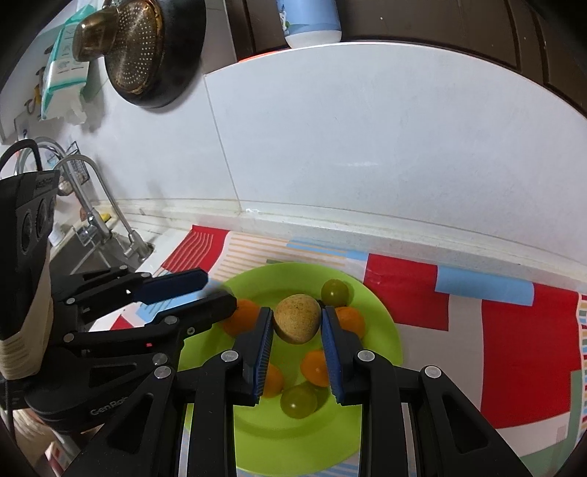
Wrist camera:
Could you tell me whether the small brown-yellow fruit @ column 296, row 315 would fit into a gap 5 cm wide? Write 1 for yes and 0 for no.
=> 1
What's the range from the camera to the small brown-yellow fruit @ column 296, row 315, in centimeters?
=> 10.5 cm
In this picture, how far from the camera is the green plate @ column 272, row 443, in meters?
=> 0.131 m
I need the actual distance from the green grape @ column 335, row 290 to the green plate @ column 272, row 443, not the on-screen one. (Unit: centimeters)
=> 14.8 cm
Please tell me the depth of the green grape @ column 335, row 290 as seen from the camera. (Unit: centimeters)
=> 20.5 cm
